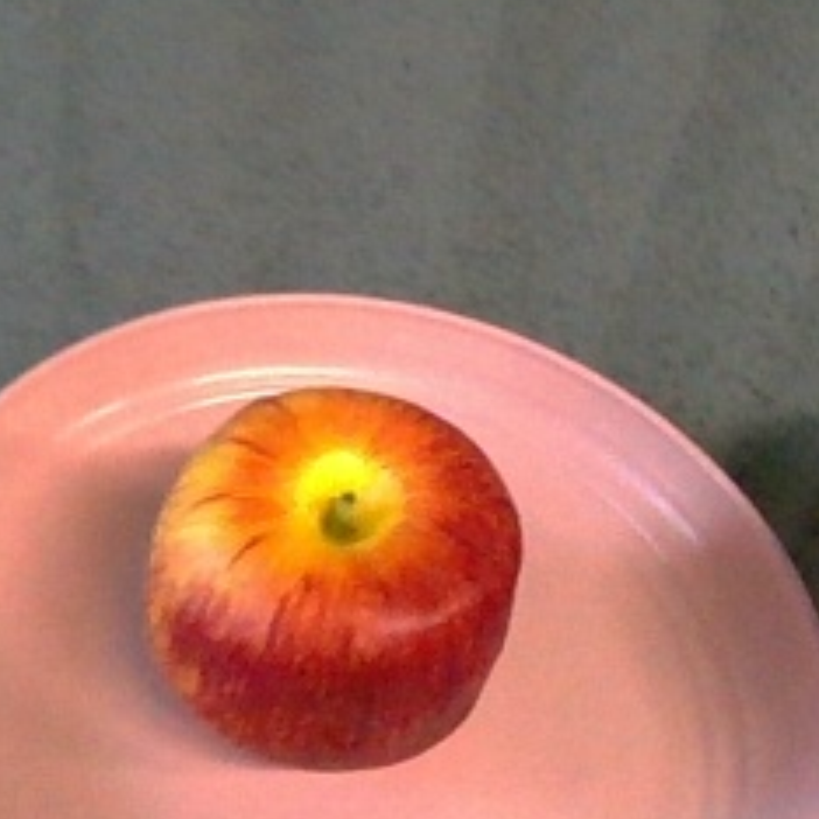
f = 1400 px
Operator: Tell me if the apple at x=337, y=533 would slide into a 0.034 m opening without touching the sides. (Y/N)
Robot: N
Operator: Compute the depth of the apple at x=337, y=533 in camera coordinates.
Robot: About 9.8 in from the camera.
